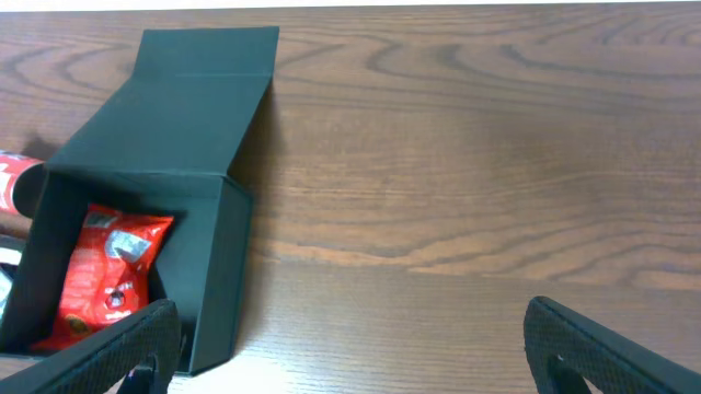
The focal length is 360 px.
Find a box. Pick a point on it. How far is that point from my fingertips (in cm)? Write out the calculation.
Where the fingertips would meet: pixel (346, 325), depth ~ 9.5 cm
Box: pixel (142, 162), depth ~ 36.0 cm
Ahead = object depth - fingertip depth = 36.0 - 9.5 = 26.5 cm
Right of the fingertips ~ -20.7 cm
Down from the fingertips ~ -6.8 cm
Distance = sqrt(ahead**2 + right**2 + down**2) = sqrt(26.5**2 + (-20.7)**2 + (-6.8)**2) = 34.3 cm
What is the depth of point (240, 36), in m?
0.488
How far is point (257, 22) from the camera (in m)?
0.492
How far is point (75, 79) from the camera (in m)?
0.498
